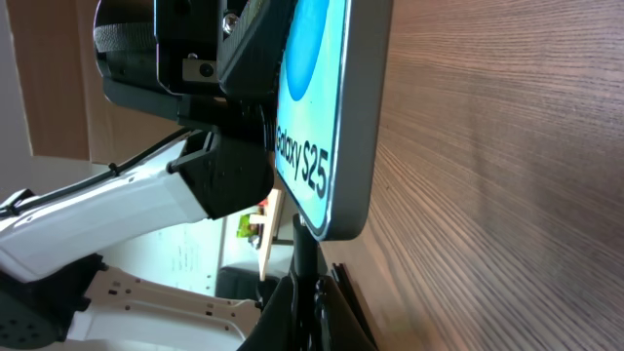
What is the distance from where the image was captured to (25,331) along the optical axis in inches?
11.35

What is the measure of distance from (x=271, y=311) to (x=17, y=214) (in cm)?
30.1

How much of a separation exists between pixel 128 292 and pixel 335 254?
368 millimetres

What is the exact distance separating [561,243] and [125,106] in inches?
12.01

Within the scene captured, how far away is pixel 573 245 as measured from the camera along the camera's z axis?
0.20 meters

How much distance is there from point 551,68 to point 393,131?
227 mm

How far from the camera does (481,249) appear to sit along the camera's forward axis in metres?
0.27

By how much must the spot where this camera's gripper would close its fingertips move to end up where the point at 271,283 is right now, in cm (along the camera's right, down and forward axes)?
(-29.3, 81.7, 238.2)

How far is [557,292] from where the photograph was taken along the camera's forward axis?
203mm

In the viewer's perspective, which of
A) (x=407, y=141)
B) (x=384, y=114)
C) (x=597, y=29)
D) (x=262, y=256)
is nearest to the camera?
(x=597, y=29)

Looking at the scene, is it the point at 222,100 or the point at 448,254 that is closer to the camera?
the point at 222,100

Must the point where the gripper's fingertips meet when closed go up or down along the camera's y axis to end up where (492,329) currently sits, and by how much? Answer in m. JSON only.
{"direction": "down", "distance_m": 0.086}

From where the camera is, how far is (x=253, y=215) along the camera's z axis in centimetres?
228.5

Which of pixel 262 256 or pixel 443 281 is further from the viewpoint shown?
pixel 262 256

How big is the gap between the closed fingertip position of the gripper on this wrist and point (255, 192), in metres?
0.16

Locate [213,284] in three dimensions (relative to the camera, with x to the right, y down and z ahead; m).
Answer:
(-0.789, 0.903, 2.597)

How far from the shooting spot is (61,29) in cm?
76.4

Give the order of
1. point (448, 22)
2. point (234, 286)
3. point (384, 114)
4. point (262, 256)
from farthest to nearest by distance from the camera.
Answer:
point (234, 286) > point (262, 256) > point (384, 114) > point (448, 22)

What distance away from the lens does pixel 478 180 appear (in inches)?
11.00

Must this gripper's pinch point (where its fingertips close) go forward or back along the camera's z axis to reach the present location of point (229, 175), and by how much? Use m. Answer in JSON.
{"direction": "forward", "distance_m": 0.139}

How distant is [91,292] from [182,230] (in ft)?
7.28

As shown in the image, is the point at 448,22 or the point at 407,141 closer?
the point at 448,22

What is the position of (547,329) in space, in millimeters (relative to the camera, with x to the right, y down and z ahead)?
(156, 101, 205)

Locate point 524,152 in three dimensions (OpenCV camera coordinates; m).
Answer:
(0.164, -0.017, 0.238)

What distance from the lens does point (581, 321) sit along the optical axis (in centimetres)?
18.7

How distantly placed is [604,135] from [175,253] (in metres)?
2.64

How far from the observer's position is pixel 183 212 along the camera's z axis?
0.822 feet
